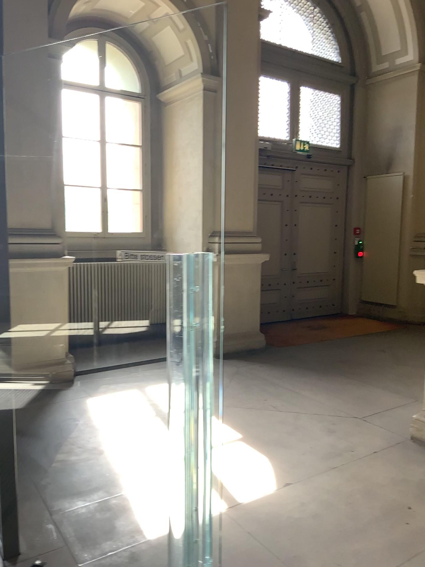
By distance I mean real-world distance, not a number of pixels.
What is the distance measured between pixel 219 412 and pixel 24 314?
2.18 metres

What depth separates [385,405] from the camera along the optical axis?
4.34 meters

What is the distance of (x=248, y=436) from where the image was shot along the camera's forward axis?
12.0 feet

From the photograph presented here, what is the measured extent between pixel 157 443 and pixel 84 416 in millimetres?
779

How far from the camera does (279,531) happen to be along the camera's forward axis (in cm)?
251

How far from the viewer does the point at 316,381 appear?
499 centimetres

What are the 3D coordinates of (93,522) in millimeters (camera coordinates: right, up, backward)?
(-646, -1335, -2568)

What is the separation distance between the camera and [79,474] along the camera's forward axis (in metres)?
3.08

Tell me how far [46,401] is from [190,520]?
3066mm

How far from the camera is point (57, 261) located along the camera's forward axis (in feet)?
15.6

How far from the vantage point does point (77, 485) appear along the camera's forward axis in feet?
9.67

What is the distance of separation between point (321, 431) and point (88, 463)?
180cm

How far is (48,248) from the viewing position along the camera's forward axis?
470 centimetres

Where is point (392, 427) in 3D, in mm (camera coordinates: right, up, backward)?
(1477, -1231, -3867)

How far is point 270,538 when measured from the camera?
2459mm

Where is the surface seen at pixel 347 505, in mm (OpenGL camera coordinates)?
(796, -1333, -2762)
